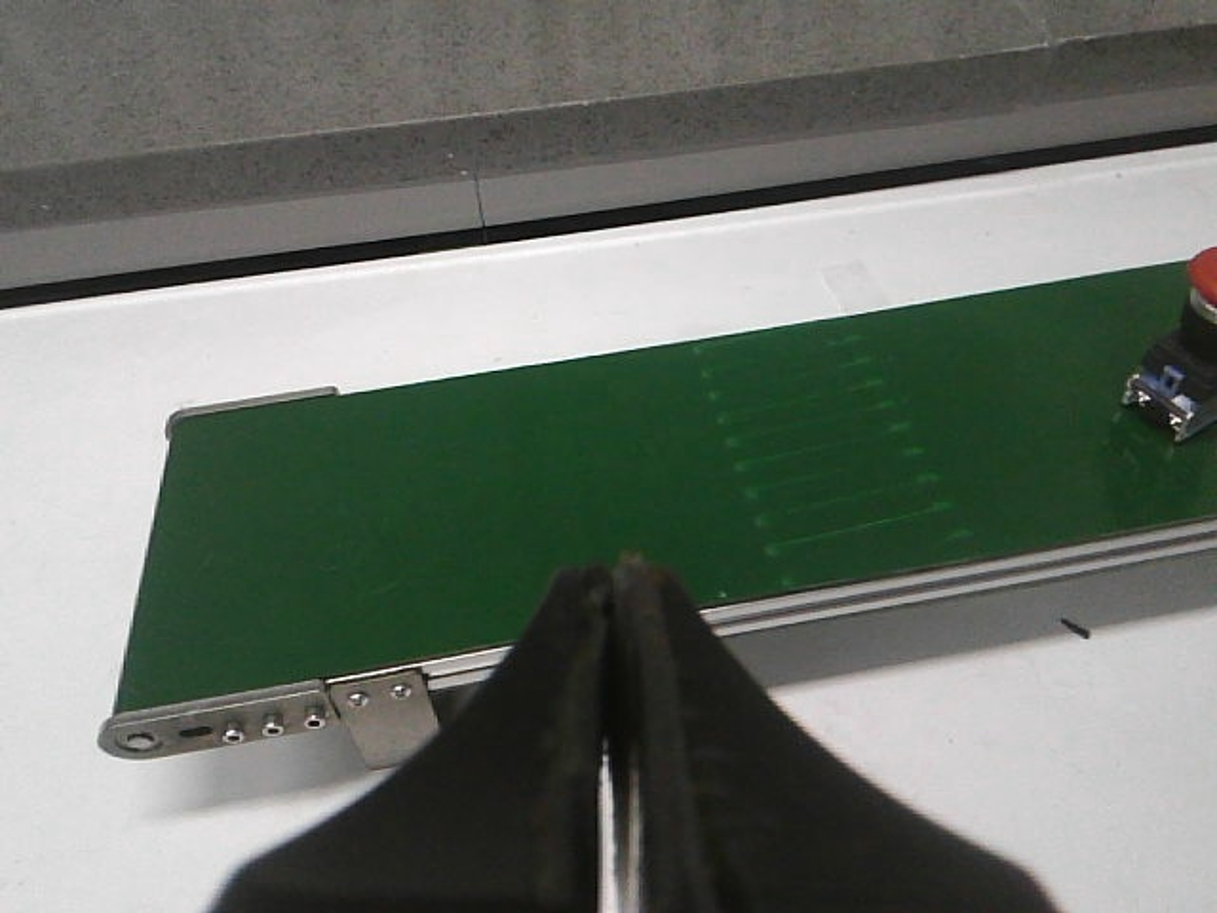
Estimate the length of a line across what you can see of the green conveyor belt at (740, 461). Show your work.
True size ≈ 42.0 cm
Edge pixels: (145, 567), (1119, 394)
Size in pixels = √((1119 - 145)² + (567 - 394)²) = 989 px
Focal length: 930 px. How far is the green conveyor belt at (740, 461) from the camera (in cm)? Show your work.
Depth = focal length × true size / size in pixels = 930 × 42.0 / 989 = 39.5 cm
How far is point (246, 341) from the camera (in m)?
0.575
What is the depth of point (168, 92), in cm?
59.6
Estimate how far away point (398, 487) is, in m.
0.402
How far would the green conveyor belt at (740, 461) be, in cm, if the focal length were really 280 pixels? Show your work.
Depth = focal length × true size / size in pixels = 280 × 42.0 / 989 = 11.9 cm
